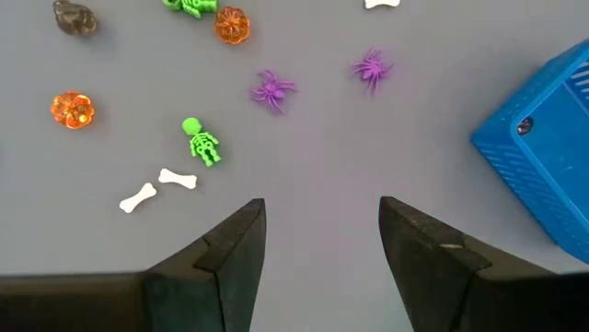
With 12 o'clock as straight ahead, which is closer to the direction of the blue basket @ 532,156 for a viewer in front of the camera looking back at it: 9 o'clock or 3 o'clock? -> 9 o'clock
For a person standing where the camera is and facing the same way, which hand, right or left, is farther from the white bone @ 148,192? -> right
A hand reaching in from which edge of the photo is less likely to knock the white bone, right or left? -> right
